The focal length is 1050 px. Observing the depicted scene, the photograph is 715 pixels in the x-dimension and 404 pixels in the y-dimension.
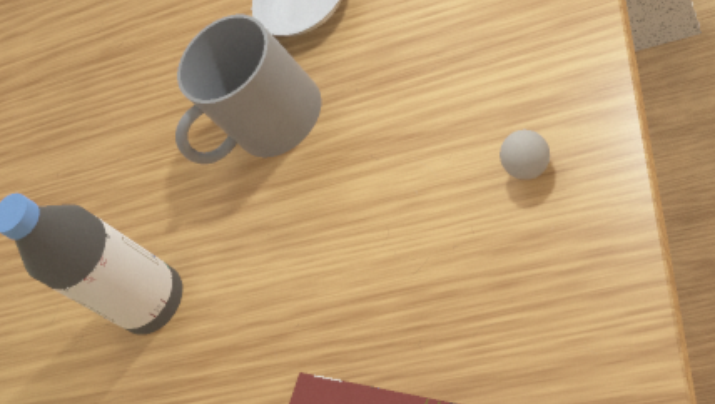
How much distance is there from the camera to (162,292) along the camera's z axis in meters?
0.84

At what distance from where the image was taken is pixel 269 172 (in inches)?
34.70

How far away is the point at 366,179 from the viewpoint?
0.83m

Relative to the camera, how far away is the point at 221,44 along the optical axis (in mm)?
878

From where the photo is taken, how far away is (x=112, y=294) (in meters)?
0.81

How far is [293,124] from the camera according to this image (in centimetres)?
86.4

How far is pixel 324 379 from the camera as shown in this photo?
726mm
